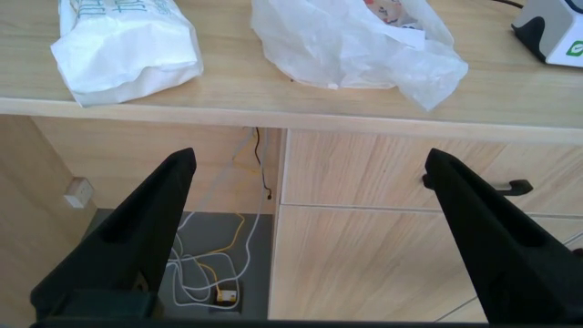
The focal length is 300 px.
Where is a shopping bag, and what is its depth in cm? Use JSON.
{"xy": [354, 46], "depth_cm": 23.0}
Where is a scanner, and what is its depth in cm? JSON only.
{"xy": [556, 33], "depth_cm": 37.1}
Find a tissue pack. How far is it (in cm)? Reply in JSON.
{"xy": [127, 46], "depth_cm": 24.0}
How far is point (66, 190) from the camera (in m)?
1.053
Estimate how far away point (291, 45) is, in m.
0.280
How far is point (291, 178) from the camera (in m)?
0.355
